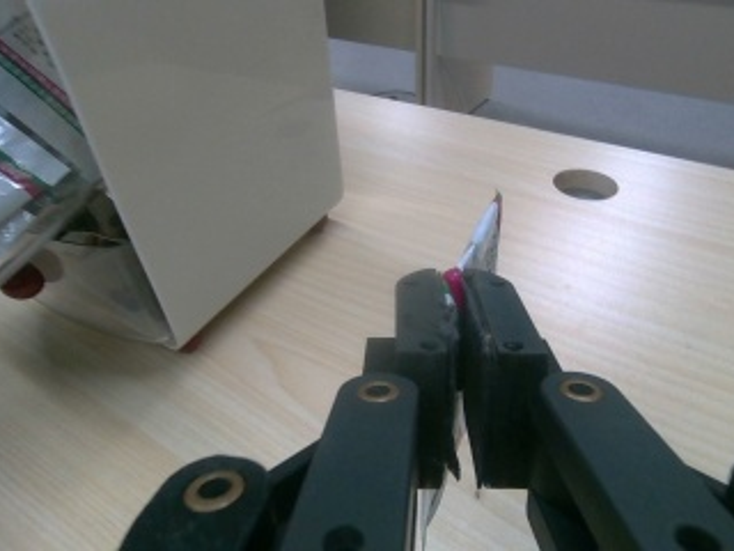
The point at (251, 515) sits 5 cm from the camera.
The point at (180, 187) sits 22 cm from the camera.
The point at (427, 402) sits 8 cm from the camera.
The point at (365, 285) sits 30 cm from the camera.
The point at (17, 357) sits 28 cm from the camera.
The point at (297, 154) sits 28 cm from the camera.
